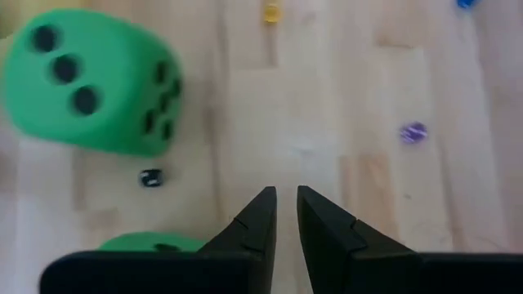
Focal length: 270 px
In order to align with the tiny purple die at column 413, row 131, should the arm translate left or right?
right
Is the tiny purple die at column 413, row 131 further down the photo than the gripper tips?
no
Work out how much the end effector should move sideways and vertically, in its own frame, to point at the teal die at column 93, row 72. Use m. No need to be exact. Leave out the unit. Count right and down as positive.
[-0.10, -0.05]
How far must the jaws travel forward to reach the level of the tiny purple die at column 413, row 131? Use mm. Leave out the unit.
115
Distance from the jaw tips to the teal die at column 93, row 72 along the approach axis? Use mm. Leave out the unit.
49
